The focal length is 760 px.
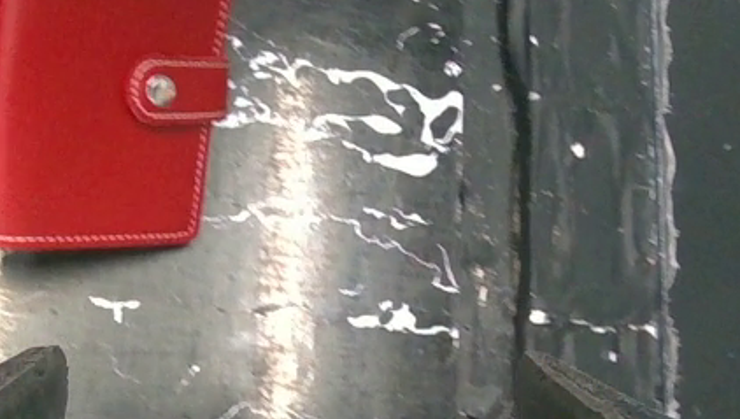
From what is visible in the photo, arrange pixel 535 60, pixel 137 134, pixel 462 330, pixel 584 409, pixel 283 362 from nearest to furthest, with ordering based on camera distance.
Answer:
pixel 584 409 → pixel 137 134 → pixel 283 362 → pixel 462 330 → pixel 535 60

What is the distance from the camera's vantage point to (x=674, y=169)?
1.170 ft

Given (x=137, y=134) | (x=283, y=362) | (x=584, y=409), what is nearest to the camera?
(x=584, y=409)

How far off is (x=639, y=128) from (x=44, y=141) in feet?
0.85

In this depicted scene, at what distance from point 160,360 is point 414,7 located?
0.18 meters

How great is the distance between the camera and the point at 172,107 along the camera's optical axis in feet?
0.80

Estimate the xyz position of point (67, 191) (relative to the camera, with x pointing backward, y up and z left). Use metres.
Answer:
(-0.228, 0.005, 0.093)

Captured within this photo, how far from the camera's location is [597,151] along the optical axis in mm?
349

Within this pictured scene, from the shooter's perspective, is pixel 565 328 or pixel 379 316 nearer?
pixel 379 316

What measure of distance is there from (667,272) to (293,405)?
177 mm

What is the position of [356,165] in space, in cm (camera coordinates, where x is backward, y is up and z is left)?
(-30.4, 1.7, 0.6)

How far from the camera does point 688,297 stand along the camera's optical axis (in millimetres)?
342

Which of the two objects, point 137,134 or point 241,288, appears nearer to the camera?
point 137,134

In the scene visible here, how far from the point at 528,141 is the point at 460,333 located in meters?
0.09

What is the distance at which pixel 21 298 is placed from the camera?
0.25 meters

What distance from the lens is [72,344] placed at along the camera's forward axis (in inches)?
9.85

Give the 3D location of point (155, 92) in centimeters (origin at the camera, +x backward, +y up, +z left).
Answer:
(-23.6, 3.6, 6.7)

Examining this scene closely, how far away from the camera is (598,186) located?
0.34 m

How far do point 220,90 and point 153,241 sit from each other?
0.185ft

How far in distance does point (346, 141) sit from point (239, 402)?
0.11m

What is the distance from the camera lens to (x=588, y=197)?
13.45 inches

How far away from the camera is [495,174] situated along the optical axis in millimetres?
329

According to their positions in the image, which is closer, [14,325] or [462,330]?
[14,325]
